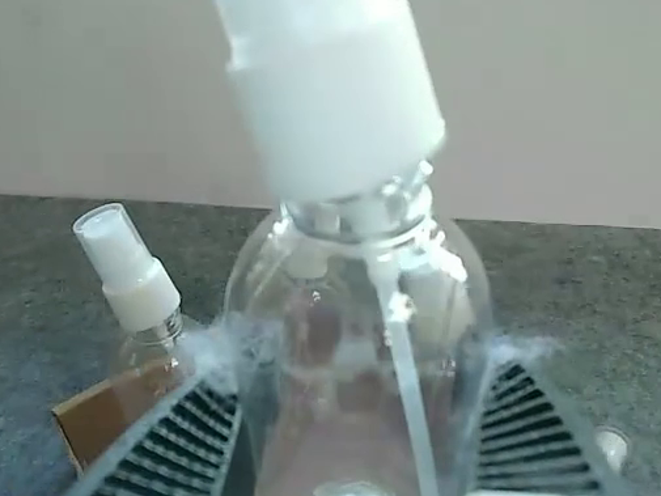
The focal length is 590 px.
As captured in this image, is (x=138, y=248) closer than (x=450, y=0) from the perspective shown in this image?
Yes

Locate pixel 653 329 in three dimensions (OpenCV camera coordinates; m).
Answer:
(0.191, 0.048, 0.356)

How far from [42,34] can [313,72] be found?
0.38 metres

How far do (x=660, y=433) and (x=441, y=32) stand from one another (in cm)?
24.9

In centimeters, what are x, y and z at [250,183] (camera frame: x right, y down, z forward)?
(-6.1, -4.9, 44.6)

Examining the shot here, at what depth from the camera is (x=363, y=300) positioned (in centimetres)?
9.0

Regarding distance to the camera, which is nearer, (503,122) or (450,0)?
(450,0)

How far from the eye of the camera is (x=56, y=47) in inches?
15.37

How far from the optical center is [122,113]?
1.370 ft

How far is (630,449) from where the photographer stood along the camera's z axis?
291 mm

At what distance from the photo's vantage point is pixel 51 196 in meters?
0.48

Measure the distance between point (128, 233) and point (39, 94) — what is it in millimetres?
277

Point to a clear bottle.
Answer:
[355, 376]

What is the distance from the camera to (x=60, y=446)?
29.3cm

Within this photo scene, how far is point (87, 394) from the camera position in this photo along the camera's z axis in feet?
0.87

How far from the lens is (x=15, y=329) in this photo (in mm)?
361

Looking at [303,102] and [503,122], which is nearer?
[303,102]

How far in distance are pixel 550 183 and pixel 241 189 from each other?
225 mm
